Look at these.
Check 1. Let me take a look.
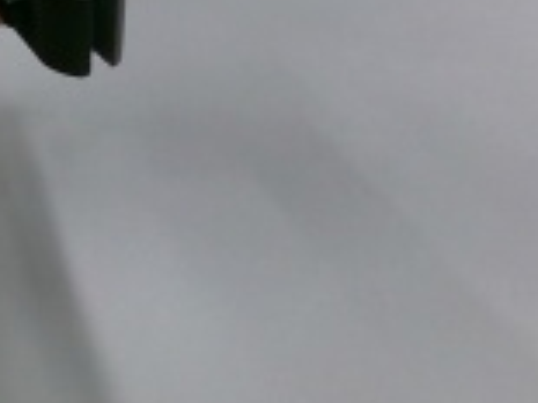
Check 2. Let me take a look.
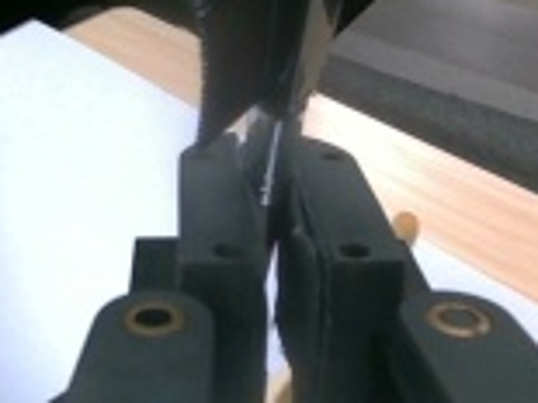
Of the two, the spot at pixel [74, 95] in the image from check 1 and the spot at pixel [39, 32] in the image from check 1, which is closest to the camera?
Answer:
spot at pixel [39, 32] in the image from check 1
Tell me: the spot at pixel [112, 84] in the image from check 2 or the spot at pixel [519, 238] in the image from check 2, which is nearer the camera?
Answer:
spot at pixel [519, 238] in the image from check 2
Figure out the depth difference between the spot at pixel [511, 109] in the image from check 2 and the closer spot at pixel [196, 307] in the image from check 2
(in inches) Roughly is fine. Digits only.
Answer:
65
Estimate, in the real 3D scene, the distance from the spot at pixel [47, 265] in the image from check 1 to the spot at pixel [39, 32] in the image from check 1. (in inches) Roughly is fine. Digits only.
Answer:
6
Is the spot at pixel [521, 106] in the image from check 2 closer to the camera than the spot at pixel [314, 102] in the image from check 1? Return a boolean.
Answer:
false
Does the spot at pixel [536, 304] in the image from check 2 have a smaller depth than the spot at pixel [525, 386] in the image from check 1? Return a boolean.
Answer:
false
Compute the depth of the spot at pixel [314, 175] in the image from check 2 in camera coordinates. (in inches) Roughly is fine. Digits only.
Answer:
4
